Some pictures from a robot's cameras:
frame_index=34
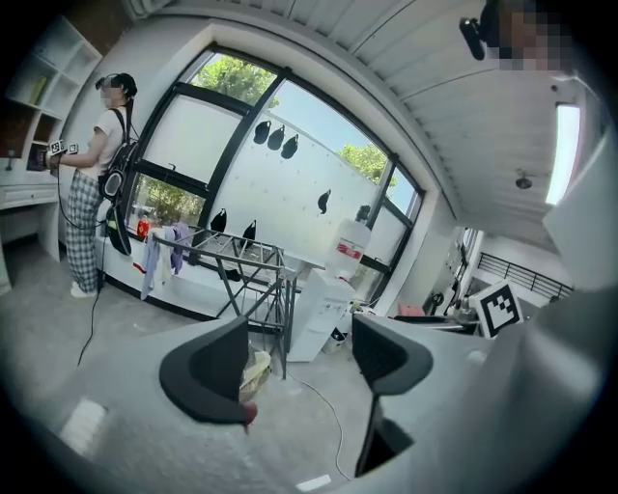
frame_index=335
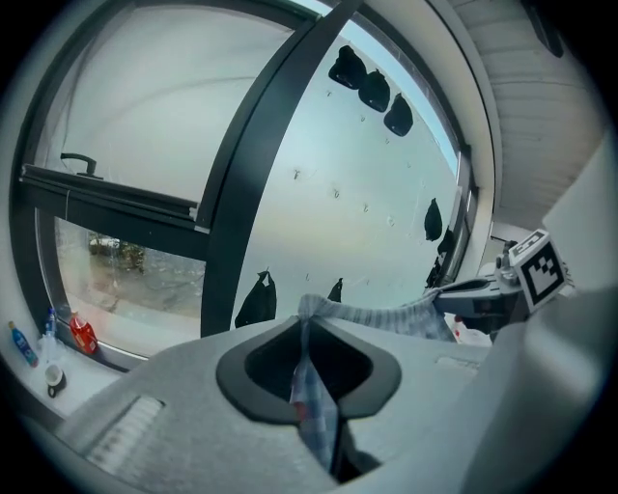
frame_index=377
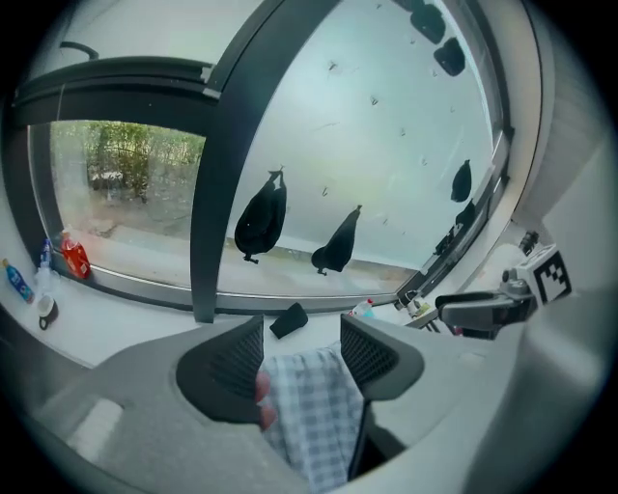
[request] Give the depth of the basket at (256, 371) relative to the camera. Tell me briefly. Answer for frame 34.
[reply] The depth at the basket at (256, 371) is 0.69 metres.
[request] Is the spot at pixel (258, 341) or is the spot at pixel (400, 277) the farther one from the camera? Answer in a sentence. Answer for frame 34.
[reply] Between the spot at pixel (258, 341) and the spot at pixel (400, 277), the one lying at greater depth is the spot at pixel (400, 277).
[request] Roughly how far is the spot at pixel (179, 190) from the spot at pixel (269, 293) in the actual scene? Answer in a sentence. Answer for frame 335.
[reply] The spot at pixel (179, 190) and the spot at pixel (269, 293) are 0.38 metres apart.
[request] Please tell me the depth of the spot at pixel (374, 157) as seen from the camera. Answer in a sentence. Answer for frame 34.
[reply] The camera is separated from the spot at pixel (374, 157) by 1.64 metres.
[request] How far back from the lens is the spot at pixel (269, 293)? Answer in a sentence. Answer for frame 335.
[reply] The spot at pixel (269, 293) appears at a camera distance of 0.46 metres.
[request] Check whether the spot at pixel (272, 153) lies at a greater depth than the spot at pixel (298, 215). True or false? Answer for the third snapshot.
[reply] false
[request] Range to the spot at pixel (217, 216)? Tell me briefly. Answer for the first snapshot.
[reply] The spot at pixel (217, 216) sits 1.20 metres from the camera.
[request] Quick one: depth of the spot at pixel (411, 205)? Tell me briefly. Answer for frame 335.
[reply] The depth of the spot at pixel (411, 205) is 0.67 metres.
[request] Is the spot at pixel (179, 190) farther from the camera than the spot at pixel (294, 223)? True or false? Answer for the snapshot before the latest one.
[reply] false
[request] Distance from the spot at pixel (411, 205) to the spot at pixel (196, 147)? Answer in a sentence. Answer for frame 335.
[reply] Measured point to point, the spot at pixel (196, 147) and the spot at pixel (411, 205) are 0.93 metres apart.
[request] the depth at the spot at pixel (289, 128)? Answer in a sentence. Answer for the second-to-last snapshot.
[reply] The distance between the lens and the spot at pixel (289, 128) is 0.36 metres.
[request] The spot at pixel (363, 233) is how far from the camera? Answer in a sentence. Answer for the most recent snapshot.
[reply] Seen from the camera, the spot at pixel (363, 233) lies at a depth of 0.61 metres.
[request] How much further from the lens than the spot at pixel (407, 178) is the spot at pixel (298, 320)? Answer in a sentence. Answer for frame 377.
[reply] Behind the spot at pixel (407, 178), at a greater camera distance, sits the spot at pixel (298, 320), by 0.18 metres.
